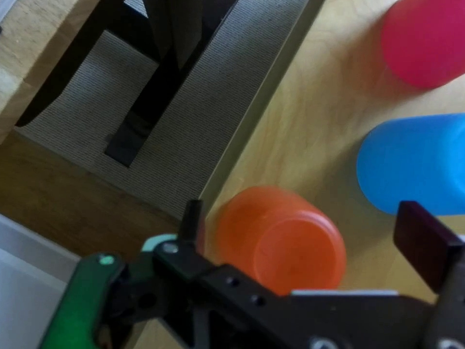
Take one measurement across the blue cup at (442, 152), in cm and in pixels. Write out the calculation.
Physical size ≈ 5.9 cm
Edges: (441, 114), (446, 215)
Apparent size = √((446 − 441)² + (215 − 114)²) = 101 px
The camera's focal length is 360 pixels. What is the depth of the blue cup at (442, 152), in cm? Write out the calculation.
Depth = focal length × physical size / apparent size = 360 × 5.9 / 101 = 21.0 cm
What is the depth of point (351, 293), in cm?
9.7
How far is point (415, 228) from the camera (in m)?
0.142
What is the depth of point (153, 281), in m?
0.112
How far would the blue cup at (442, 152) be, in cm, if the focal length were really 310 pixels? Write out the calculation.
Depth = focal length × physical size / apparent size = 310 × 5.9 / 101 = 18.1 cm
